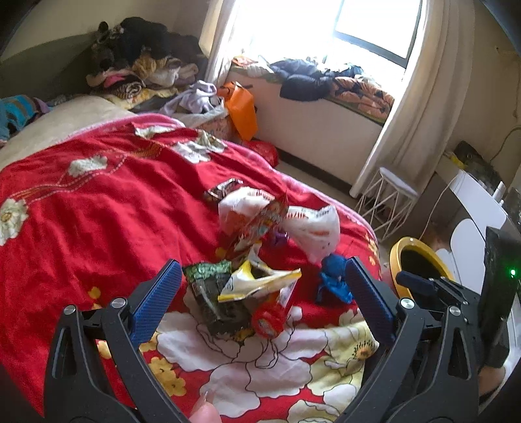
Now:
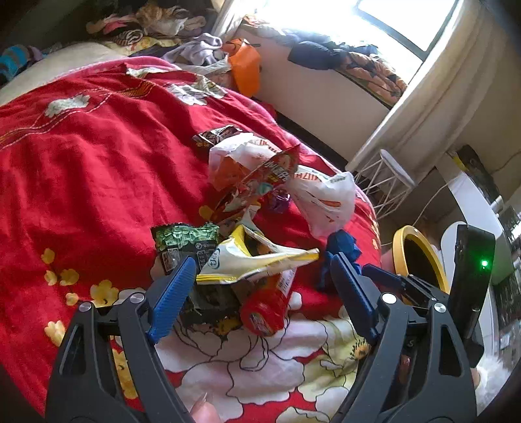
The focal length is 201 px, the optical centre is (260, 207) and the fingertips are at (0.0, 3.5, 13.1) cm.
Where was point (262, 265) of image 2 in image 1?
[261, 284]
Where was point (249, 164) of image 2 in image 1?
[249, 214]
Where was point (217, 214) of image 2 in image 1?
[229, 253]
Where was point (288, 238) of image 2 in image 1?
[289, 266]
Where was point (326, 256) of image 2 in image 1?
[320, 276]
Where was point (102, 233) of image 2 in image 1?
[143, 274]
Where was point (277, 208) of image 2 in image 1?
[277, 243]
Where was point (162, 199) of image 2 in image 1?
[186, 246]
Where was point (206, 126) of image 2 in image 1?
[213, 182]
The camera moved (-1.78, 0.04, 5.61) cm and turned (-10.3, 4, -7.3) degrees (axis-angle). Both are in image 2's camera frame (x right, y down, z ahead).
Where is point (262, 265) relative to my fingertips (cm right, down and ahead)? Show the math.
Match in image 1: (261, 284)
Lens distortion: small
With the camera's turn undone = (261, 284) rotated by (10.3, -4, 7.3) degrees = (240, 244)
Shift in x = 240 - 262 = -22 px
Pixels from centre = 240 - 260 = -20 px
Depth = (focal length * move right - pixels from centre * move ahead) / shift = (201 * (-1.78) - (-20) * 5.61) / (-22) = (-357.78 - (-112.2)) / (-22) = -245.58 / (-22) = 11.2 cm
Right of the camera = (x - centre x) * depth / focal length = (262 - 260) * 11.2 / 201 = 0.1 cm
Down from the camera = (y - centre y) * depth / focal length = (265 - 207) * 11.2 / 201 = 3.2 cm
Offset = (right, down, depth) - fingertips = (0.1, 3.2, 11.2) - (0.0, 3.5, 13.1) = (0.1, -0.3, -1.9) cm
Between the fingers? yes
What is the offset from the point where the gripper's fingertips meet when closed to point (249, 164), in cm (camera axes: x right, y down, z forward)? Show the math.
Match in image 1: (249, 214)
Lens distortion: small
With the camera's turn undone = (249, 214) rotated by (10.3, -4, 7.3) degrees = (236, 175)
Shift in x = 236 - 249 = -13 px
Pixels from centre = 236 - 260 = -24 px
Depth = (focal length * move right - pixels from centre * move ahead) / shift = (201 * (-1.78) - (-24) * 5.61) / (-13) = (-357.78 - (-134.64)) / (-13) = -223.14 / (-13) = 17.2 cm
Right of the camera = (x - centre x) * depth / focal length = (249 - 260) * 17.2 / 201 = -0.9 cm
Down from the camera = (y - centre y) * depth / focal length = (164 - 207) * 17.2 / 201 = -3.7 cm
Offset = (right, down, depth) - fingertips = (-0.9, -3.7, 17.2) - (0.0, 3.5, 13.1) = (-0.9, -7.2, 4.1) cm
Between the fingers? no
